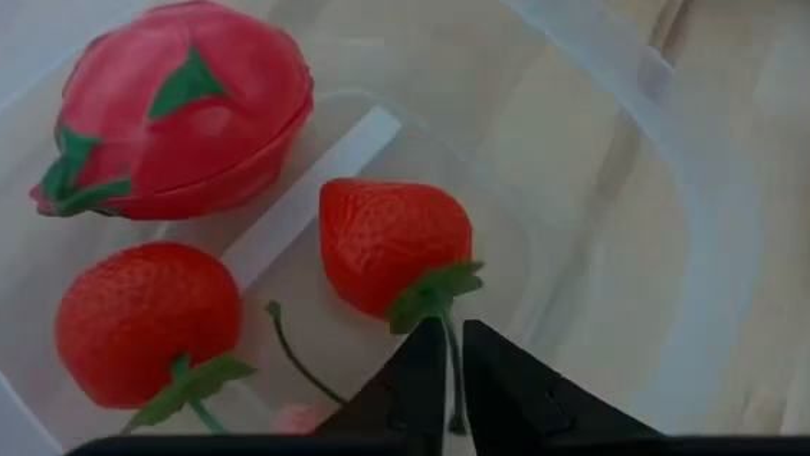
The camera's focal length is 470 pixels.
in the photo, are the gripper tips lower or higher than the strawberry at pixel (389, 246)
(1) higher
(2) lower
2

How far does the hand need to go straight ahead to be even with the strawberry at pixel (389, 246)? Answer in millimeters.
13 millimeters

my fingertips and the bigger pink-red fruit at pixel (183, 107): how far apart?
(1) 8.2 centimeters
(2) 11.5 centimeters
1

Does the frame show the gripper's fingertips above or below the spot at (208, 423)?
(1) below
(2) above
2

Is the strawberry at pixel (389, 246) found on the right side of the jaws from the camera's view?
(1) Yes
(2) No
2

